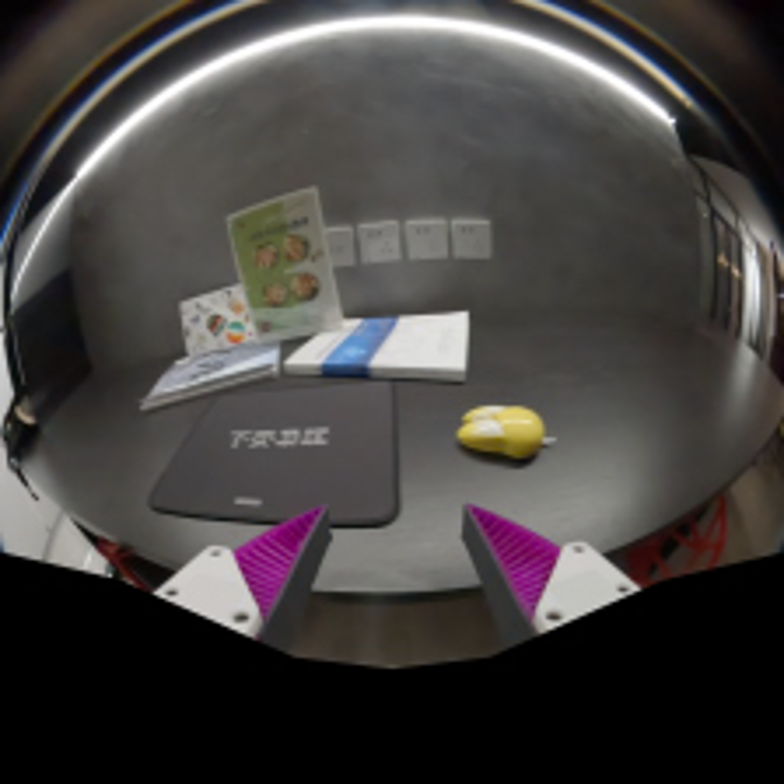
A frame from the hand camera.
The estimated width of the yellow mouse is forty-eight millimetres.
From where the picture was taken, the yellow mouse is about two hundred ninety-two millimetres away.
